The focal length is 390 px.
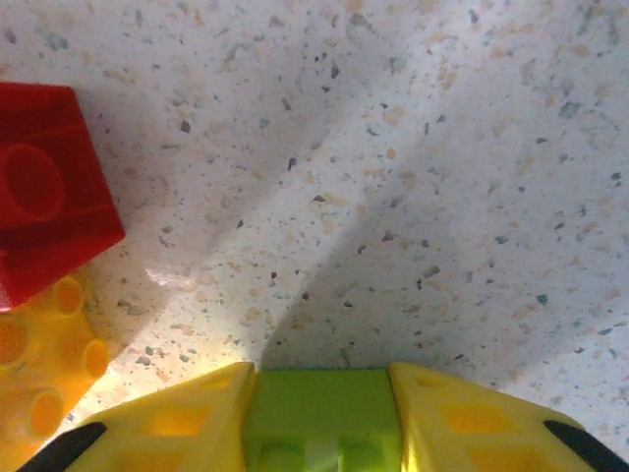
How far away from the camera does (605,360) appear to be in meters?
0.09

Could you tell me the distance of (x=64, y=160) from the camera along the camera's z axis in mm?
69

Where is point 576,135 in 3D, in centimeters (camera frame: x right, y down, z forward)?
(5.0, -2.0, 7.3)

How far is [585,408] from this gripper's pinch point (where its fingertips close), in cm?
6.5

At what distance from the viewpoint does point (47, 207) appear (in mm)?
65

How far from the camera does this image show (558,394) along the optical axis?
9.3 centimetres

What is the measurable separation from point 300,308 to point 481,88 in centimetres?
5.8

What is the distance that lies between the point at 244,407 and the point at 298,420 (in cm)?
1.1

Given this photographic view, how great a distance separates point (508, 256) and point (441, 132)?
0.03 m

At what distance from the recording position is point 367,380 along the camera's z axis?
0.09 metres

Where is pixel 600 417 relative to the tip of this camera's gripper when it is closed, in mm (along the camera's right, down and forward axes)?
(69, 9, 1)

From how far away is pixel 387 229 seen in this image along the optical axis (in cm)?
8.1

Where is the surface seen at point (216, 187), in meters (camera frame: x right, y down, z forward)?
(-0.020, -0.011, 0.079)

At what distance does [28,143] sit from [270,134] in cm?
4.1

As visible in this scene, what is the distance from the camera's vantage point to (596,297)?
0.08 meters

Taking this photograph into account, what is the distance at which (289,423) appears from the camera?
7.5cm

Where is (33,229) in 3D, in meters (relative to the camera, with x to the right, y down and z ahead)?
(-0.046, -0.002, 0.062)

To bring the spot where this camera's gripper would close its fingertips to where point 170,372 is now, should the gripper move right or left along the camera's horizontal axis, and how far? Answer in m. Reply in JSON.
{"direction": "left", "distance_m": 0.037}

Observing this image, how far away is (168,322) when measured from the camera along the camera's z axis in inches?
3.54

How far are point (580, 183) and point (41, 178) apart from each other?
0.10 m
